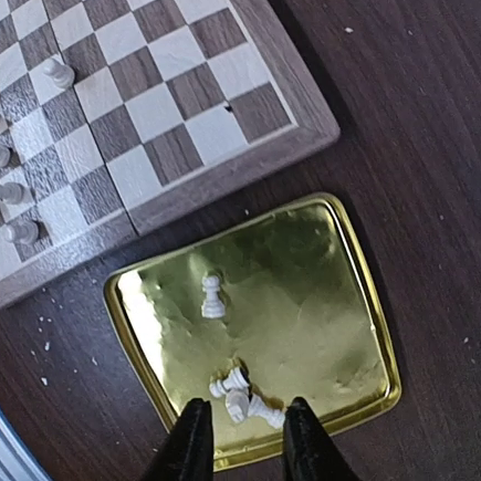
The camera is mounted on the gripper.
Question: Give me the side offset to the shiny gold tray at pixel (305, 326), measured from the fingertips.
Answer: 4.4 cm right.

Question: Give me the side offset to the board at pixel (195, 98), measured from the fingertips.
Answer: 3.1 cm left.

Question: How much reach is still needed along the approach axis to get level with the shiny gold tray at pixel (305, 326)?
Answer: Looks like 13.9 cm.

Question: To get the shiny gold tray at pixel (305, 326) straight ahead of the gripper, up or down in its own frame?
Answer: You'd move down.

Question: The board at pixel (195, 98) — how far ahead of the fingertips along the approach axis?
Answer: That'd be 17.4 cm.

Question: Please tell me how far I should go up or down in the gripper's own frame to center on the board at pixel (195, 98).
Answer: Shift 6.1 cm up.

